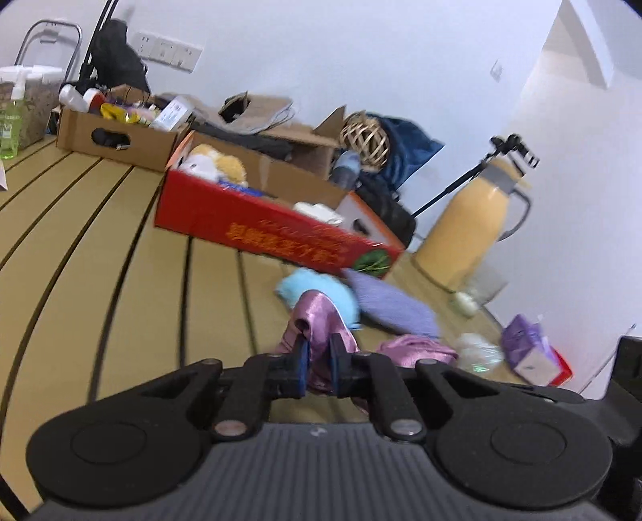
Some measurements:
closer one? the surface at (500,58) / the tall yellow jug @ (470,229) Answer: The tall yellow jug @ (470,229) is the nearer one.
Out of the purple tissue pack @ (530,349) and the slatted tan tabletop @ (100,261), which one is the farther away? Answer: The purple tissue pack, it's more distant.
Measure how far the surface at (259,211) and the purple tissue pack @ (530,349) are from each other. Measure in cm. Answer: Close to 48.2 cm.
